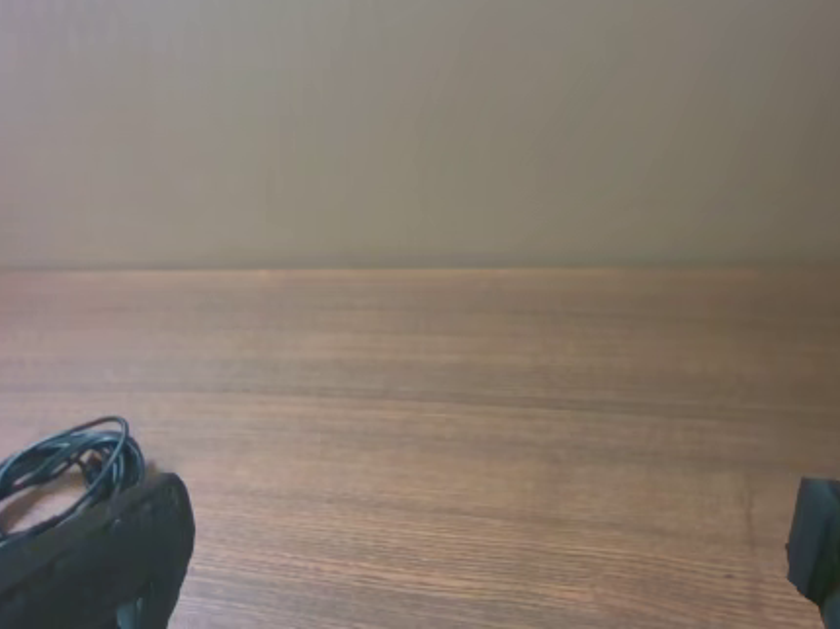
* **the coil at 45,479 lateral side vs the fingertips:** left
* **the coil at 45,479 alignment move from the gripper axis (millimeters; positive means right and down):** [-289, 210]
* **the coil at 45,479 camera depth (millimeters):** 396
